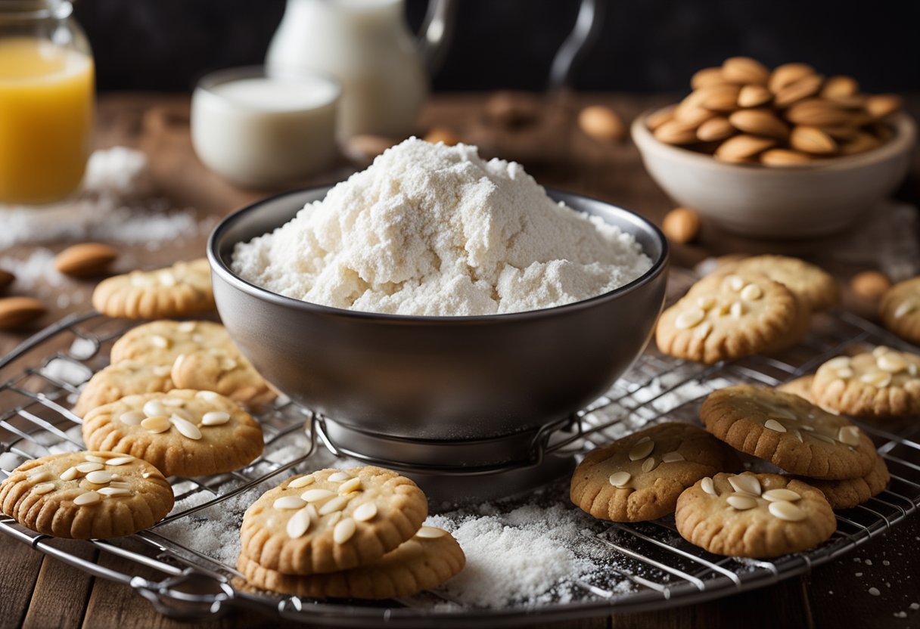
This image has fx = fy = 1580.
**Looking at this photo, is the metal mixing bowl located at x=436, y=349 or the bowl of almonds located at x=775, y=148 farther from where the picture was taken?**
bowl of almonds

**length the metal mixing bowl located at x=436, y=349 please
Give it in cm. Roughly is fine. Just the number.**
13

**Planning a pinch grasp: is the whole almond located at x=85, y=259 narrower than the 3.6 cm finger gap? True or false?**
true

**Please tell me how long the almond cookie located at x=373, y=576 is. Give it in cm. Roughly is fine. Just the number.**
6

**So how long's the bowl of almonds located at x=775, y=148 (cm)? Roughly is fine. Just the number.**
12

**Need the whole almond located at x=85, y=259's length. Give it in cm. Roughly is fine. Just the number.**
3

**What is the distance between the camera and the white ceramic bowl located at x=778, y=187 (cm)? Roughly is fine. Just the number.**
66

